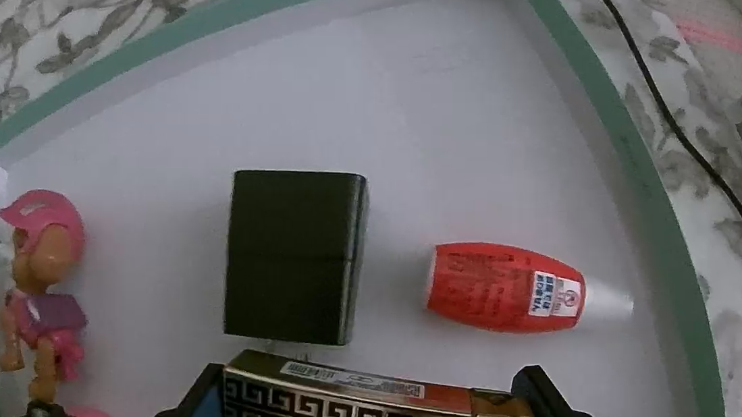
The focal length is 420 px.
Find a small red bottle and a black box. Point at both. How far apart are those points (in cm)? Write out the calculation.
Small red bottle: at (503, 287), depth ~ 12.4 cm
Black box: at (295, 260), depth ~ 11.9 cm
Difference across the image ~ 6.3 cm
Depth difference = 12.4 - 11.9 = 0.5 cm
Straight-line distance = sqrt(difference across the image**2 + depth difference**2) = sqrt(6.3**2 + 0.5**2) = 6.3 cm
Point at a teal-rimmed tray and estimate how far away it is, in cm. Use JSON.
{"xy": [596, 75], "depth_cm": 13.6}
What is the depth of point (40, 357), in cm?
12.3
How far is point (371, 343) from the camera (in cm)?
14.2
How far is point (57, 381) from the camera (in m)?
0.127
